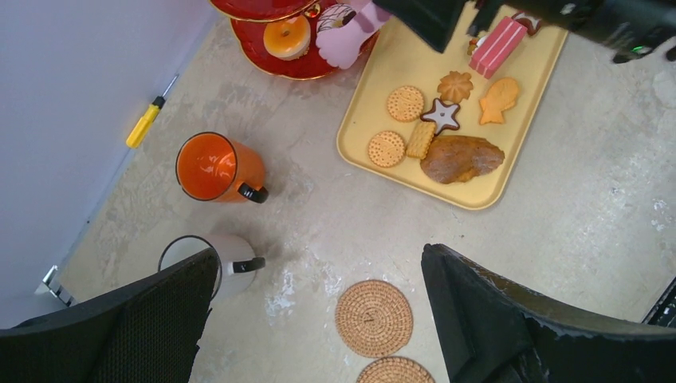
**If the orange mug seen at column 219, row 167 and the star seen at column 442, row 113 were swept leftward together in the camera's view, which of the orange mug seen at column 219, row 167 or the star would be at the back, liable to be bumped from behind?**
the star

**Cropping steadily from the left border, which object starts losing pixels first: the white mug seen at column 240, row 262 or the star?**
the white mug

